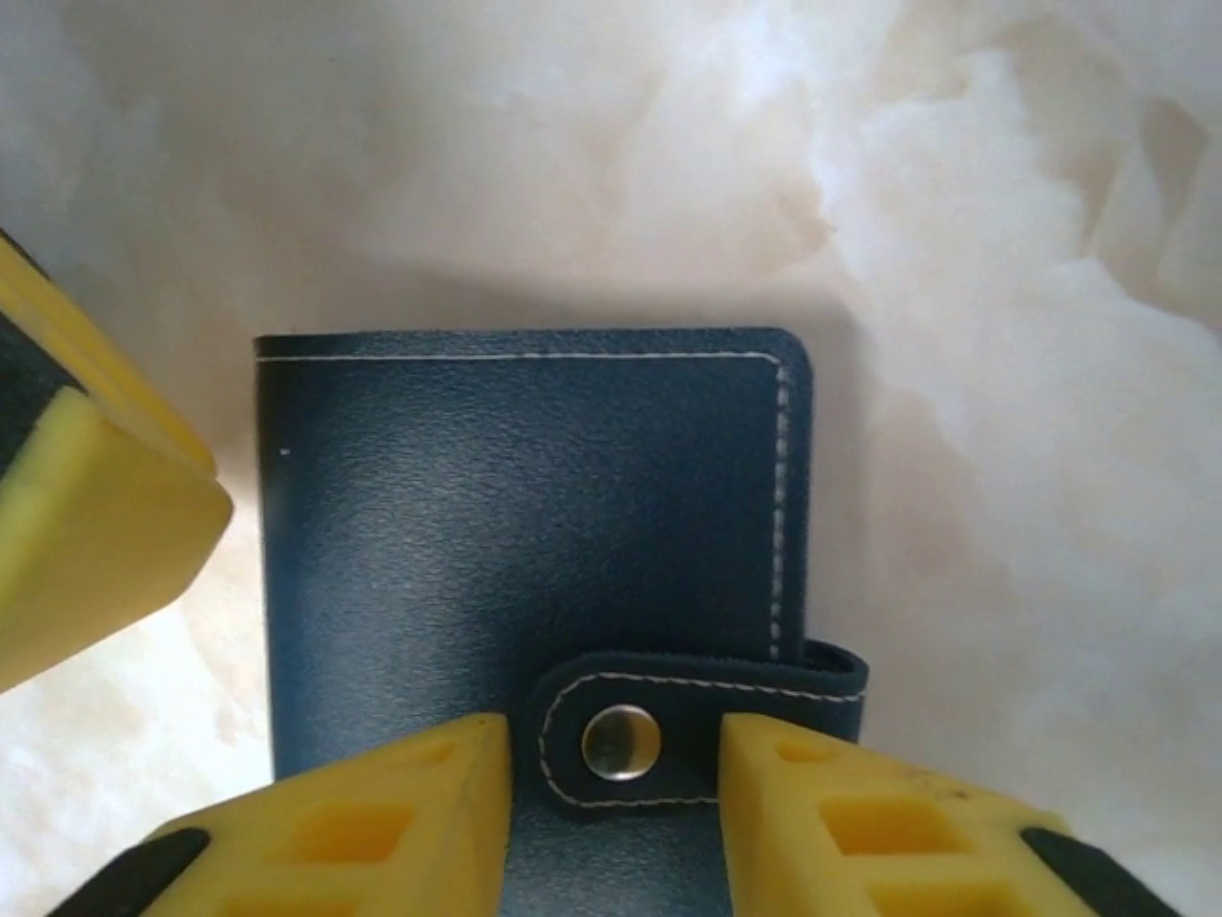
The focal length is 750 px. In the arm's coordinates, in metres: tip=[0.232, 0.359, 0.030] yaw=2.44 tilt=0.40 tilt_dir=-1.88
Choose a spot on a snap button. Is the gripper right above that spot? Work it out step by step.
Snap button: at (615, 740)
Going straight down, the gripper lands at: (616, 750)
Gap right in the image ≈ 0.000 m
Gap up in the image ≈ 0.001 m
Image right, in the arm's axes = (cos(yaw), sin(yaw)) = (cos(2.44), sin(2.44)) = (-0.764, 0.645)
Image up, in the arm's axes = (-sin(yaw), cos(yaw)) = (-0.645, -0.764)
Move = gap right × image right + gap up × image up = 0.000 × (-0.764, 0.645) + 0.001 × (-0.645, -0.764) = (-0.001, -0.001) m
Goal = tip + move = (0.232, 0.359) + (-0.001, -0.001) = (0.231, 0.358) m
Distance to move = √((-0.001)² + (-0.001)²) = 0.001 m
Lined up (within 0.02 m)? 0.001 < 0.02, so yes
